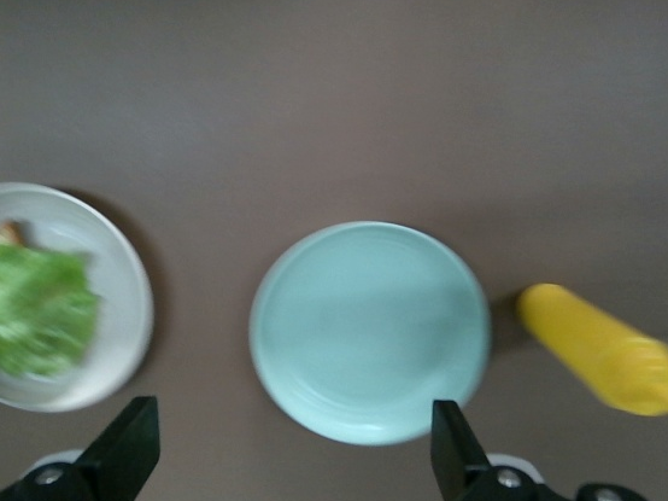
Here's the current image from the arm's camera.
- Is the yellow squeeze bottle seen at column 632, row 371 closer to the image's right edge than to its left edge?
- Yes
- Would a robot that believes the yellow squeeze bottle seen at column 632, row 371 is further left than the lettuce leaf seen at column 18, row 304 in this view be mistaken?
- Yes
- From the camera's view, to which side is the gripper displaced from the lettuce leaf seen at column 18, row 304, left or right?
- Right
